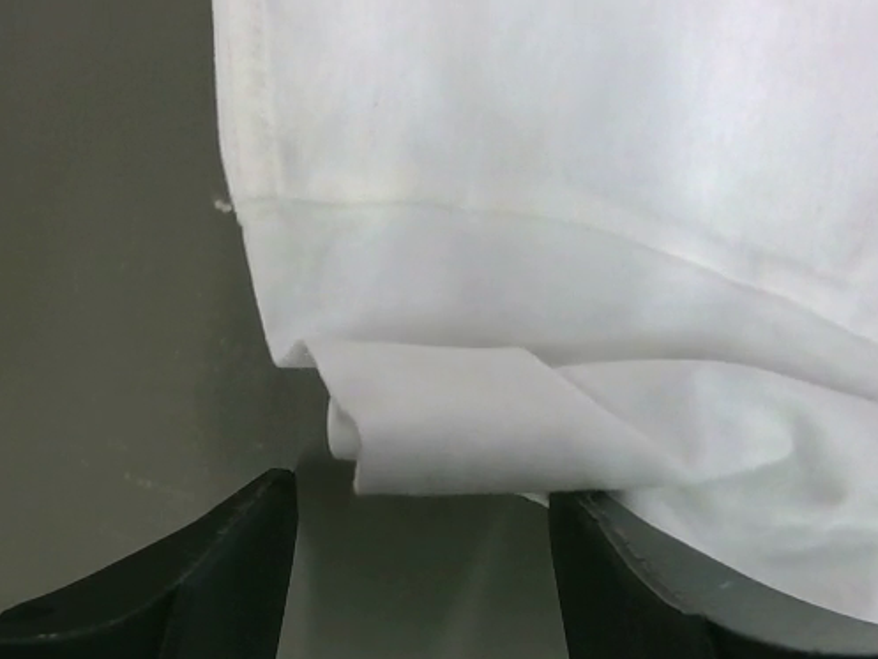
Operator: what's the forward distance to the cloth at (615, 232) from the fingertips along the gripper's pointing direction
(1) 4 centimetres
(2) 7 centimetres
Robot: 1
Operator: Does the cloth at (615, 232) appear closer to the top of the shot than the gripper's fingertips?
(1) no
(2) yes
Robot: 2
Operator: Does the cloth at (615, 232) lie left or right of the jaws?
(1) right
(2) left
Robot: 1
